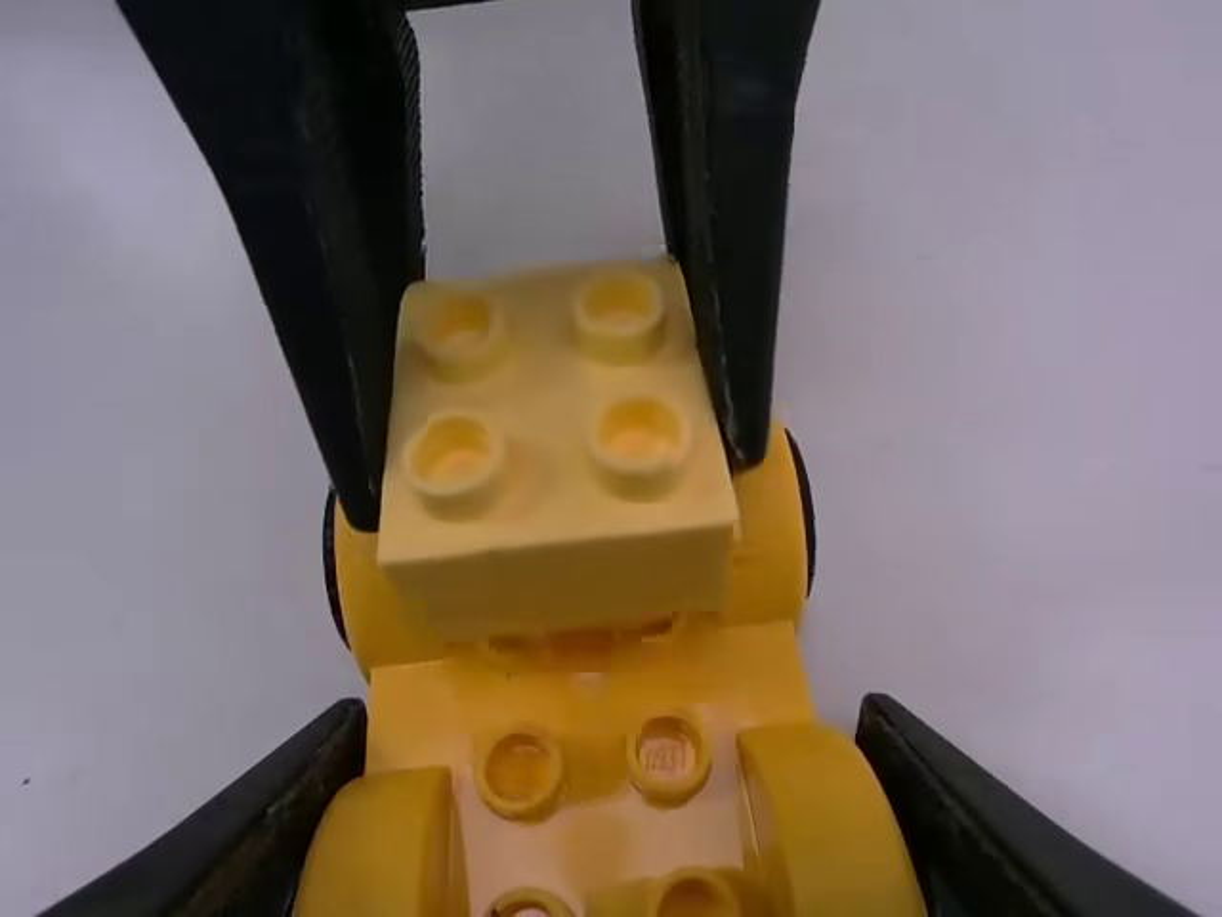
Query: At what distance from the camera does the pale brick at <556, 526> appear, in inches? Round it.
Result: 3 in from the camera.
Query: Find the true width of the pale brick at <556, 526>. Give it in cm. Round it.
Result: 3 cm
